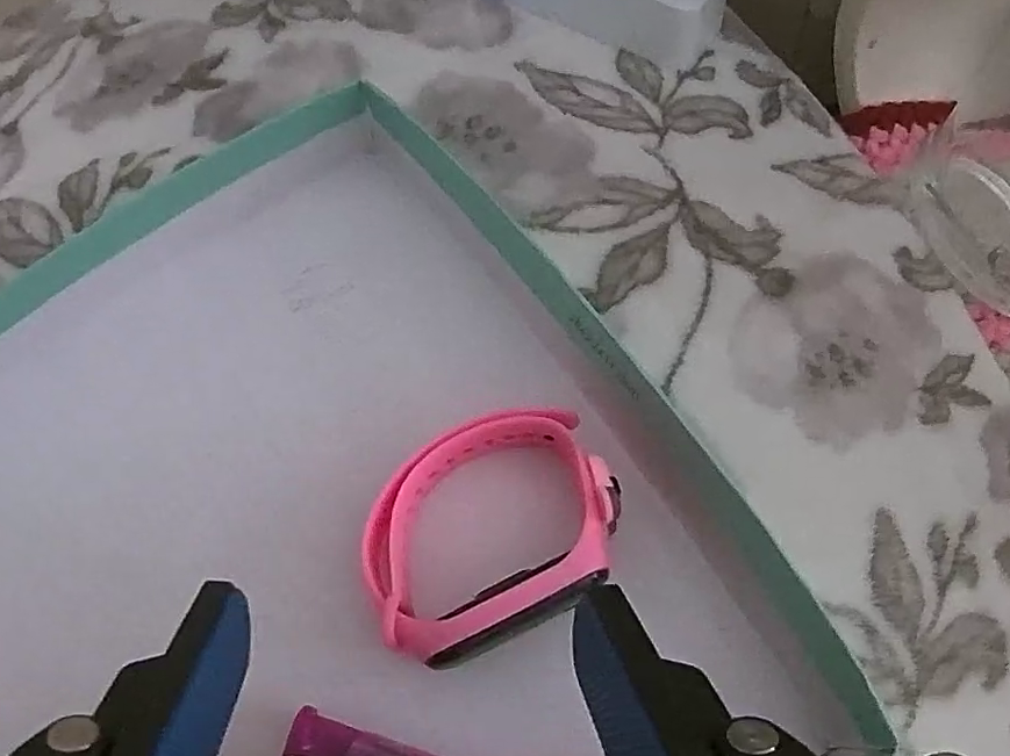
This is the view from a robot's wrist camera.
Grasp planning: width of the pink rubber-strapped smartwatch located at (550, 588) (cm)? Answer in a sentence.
The true width of the pink rubber-strapped smartwatch located at (550, 588) is 6.0 centimeters.

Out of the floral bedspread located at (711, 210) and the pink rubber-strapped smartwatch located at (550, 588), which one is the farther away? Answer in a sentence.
Out of the floral bedspread located at (711, 210) and the pink rubber-strapped smartwatch located at (550, 588), the one further from the camera is the floral bedspread.

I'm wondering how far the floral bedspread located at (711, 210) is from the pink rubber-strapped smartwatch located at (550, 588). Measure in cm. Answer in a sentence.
Measured in 3D, the distance from the pink rubber-strapped smartwatch located at (550, 588) to the floral bedspread located at (711, 210) is 13.3 centimeters.

